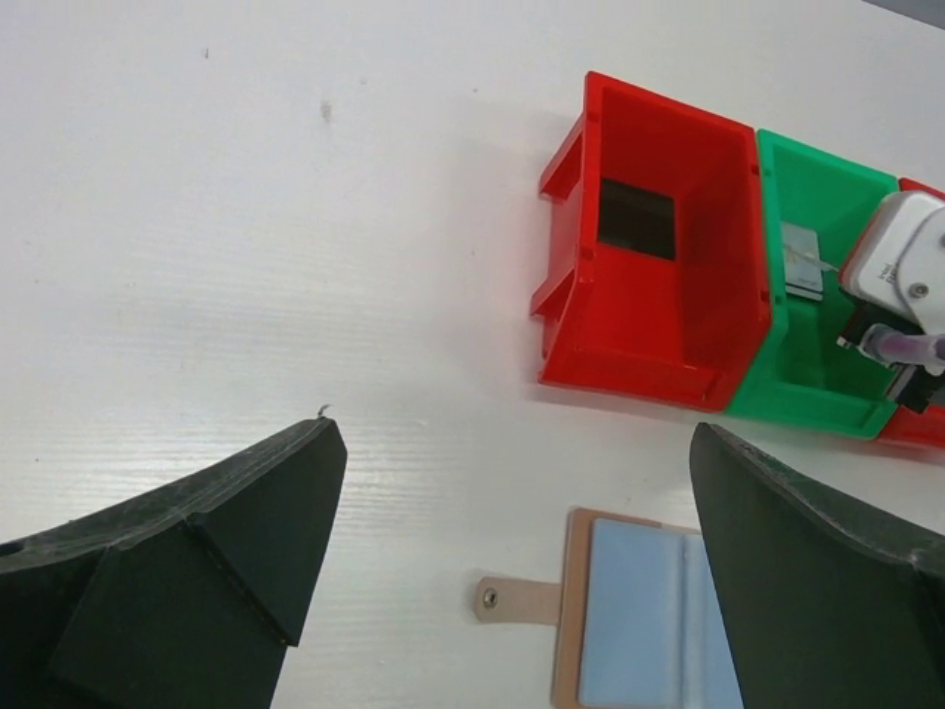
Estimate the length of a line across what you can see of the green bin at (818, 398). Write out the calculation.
Real size ~ 18.4 cm
Edge pixels: (809, 427), (839, 158)
Size in pixels = sqrt((839 - 809)**2 + (427 - 158)**2) = 271 px
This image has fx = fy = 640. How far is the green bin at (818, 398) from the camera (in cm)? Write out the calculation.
Depth = focal length * real size / size in pixels = 640 * 18.4 / 271 = 43.5 cm
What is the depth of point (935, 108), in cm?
63.7
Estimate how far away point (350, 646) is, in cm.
30.8
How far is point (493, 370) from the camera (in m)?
0.380
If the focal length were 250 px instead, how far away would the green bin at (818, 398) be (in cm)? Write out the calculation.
Depth = focal length * real size / size in pixels = 250 * 18.4 / 271 = 17.0 cm
